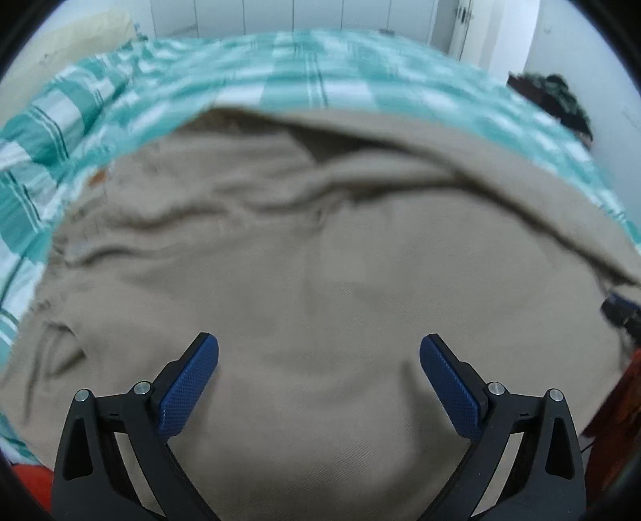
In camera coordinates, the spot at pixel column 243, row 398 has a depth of 98mm.
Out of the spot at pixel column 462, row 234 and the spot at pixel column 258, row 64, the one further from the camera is the spot at pixel column 258, row 64.
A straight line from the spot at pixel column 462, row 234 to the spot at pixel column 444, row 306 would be 70mm long.
